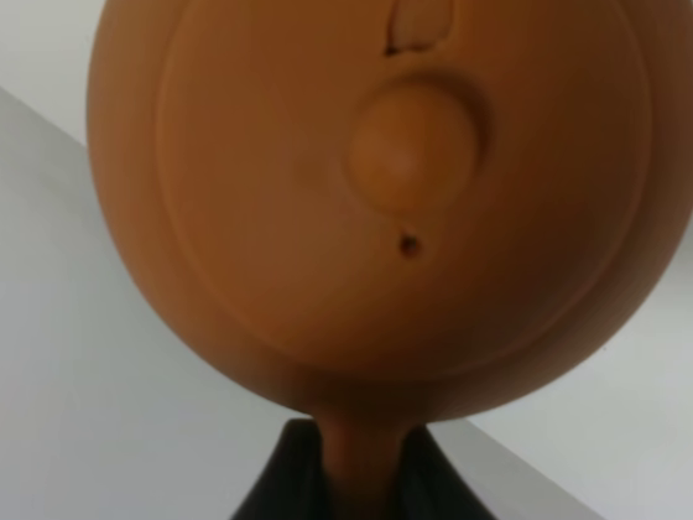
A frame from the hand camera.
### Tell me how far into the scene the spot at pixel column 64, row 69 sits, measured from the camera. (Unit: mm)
422 millimetres

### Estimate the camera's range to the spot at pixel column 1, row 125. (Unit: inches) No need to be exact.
20 inches

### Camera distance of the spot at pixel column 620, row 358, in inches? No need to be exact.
10 inches

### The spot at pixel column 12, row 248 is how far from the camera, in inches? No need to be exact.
19 inches

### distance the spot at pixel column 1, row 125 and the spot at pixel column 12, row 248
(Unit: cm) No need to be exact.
9 centimetres

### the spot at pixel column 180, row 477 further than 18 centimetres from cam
yep

